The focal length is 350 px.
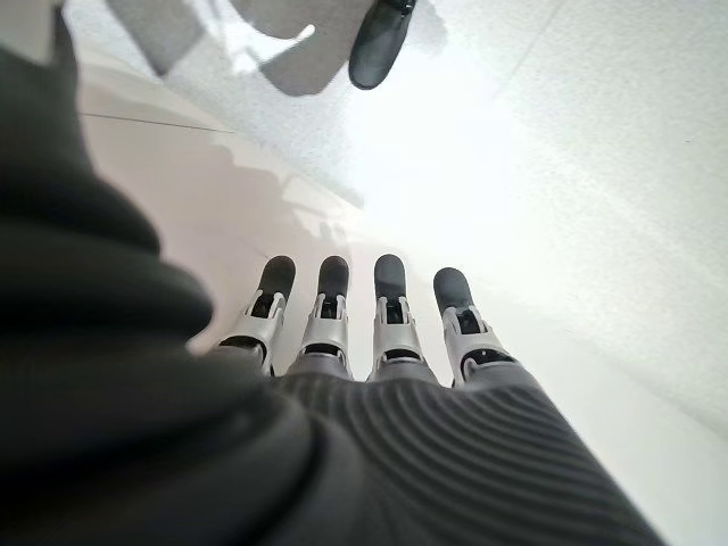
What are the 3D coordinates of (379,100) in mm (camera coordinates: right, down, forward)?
(61, -229, 544)

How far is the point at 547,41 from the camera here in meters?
0.527

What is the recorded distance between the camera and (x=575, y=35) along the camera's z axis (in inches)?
20.70

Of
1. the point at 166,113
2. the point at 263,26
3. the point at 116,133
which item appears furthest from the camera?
the point at 263,26

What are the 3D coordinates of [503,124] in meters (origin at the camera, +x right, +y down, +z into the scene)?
(0.249, -0.194, 0.552)

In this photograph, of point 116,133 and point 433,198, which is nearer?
point 116,133

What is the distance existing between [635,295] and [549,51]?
1.307ft

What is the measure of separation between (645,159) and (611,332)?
0.902 feet

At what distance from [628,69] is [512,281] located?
348 millimetres

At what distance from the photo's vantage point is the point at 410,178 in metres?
0.568

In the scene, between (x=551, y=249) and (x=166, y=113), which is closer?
(x=166, y=113)

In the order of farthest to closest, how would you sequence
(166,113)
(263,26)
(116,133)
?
(263,26) > (166,113) > (116,133)

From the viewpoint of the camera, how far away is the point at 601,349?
60.0cm

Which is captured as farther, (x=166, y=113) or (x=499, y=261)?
(x=499, y=261)

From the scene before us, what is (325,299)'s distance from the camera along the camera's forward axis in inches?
4.75

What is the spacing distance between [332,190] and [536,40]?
0.360m

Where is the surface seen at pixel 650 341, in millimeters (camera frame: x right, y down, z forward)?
(500, 143, 593)

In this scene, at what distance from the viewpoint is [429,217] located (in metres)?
0.582

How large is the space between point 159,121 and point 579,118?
574 millimetres

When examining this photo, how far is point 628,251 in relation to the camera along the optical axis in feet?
1.899

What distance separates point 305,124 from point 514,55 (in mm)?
319

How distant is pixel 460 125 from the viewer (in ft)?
1.811

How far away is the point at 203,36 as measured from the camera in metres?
0.530
